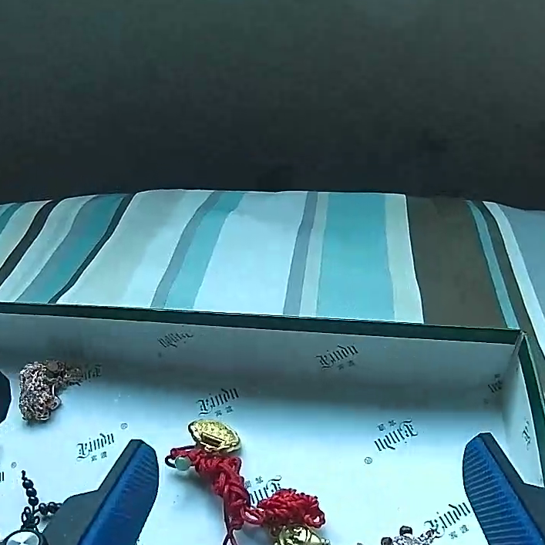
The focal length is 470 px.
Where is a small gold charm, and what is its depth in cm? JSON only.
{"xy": [217, 438], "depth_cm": 18.2}
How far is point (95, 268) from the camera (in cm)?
29.0
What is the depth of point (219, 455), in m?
0.18
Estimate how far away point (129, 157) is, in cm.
58.1
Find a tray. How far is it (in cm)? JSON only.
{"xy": [363, 417], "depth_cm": 19.6}
